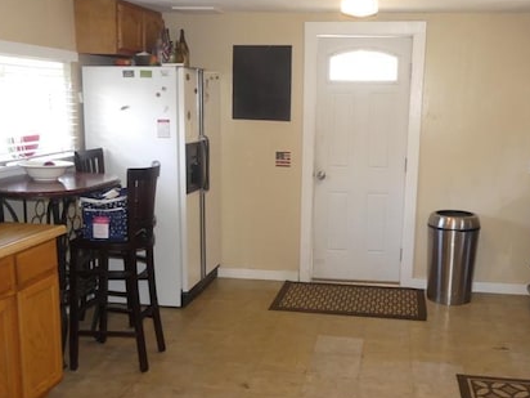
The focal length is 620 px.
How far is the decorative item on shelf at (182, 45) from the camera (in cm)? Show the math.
Endpoints: (181, 28), (181, 64)
Actual span ≈ 27.1 cm
Apparent span = 64 - 28 = 36 px
Distance from the camera = focal length × actual span / apparent span = 620 × 27.1 / 36 = 466.7 cm
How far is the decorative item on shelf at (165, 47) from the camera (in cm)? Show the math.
Endpoints: (165, 26), (163, 63)
Actual span ≈ 27.4 cm
Apparent span = √((165 - 163)² + (63 - 26)²) = 37 px
Distance from the camera = focal length × actual span / apparent span = 620 × 27.4 / 37 = 459.1 cm
